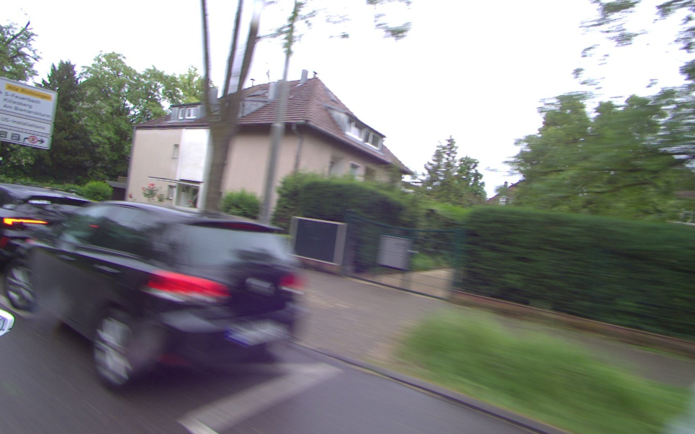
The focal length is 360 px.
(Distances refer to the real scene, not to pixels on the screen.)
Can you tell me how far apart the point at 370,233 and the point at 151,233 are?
7360 millimetres

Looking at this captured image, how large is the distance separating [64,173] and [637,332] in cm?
4055

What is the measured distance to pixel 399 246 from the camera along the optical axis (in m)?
8.61

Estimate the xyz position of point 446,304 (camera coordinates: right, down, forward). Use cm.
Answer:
(210, 162, 774)

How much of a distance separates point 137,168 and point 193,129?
6.89 meters

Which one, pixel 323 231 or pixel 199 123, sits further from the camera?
pixel 199 123

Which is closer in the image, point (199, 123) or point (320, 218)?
point (320, 218)

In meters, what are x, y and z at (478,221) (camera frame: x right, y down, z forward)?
(2.82, -0.11, 7.80)

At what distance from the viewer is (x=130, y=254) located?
3.00 m

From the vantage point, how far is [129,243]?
3183 millimetres

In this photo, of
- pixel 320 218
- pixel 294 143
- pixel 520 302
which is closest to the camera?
pixel 520 302

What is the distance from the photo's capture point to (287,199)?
55.4 feet

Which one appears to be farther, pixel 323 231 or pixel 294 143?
pixel 294 143

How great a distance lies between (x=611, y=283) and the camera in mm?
6541

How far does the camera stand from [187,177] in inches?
888

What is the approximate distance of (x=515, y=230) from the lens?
24.2 ft

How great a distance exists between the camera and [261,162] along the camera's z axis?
64.9ft

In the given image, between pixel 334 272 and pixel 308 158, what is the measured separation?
10.3 metres

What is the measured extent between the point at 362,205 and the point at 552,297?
5.03 metres

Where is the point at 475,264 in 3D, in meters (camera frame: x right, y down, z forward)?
(2.75, 0.79, 7.76)

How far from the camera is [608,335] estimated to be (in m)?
6.47

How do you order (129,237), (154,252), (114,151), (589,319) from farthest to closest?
(114,151)
(589,319)
(129,237)
(154,252)

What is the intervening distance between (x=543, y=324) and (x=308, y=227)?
6.10 metres
